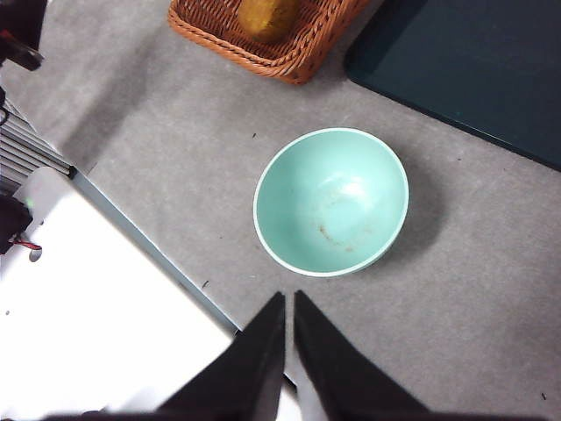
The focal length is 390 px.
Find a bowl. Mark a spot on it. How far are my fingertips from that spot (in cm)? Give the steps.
Where the fingertips would meet: at (290, 304), depth: about 12.3 cm
Bowl: at (331, 203), depth: about 35.3 cm
Ahead = object depth - fingertip depth = 35.3 - 12.3 = 23.0 cm
Right of the fingertips: about 3.9 cm
Down from the fingertips: about -3.5 cm
Distance = sqrt(ahead^2 + right^2 + down^2) = sqrt(23.0^2 + 3.9^2 + (-3.5)^2) = 23.6 cm
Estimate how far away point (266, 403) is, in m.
0.085
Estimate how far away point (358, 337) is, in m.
0.310
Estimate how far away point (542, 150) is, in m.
0.304
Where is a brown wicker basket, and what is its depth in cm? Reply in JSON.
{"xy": [298, 49], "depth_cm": 34.7}
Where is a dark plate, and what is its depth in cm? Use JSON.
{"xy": [473, 70], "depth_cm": 34.8}
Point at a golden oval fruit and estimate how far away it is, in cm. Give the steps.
Location: (268, 17)
Edges: (238, 21), (295, 21)
Apparent size = 295 - 238 = 57 px
Real size: about 6.0 cm
Depth = focal length * real size / apparent size = 390 * 6.0 / 57 = 41.1 cm
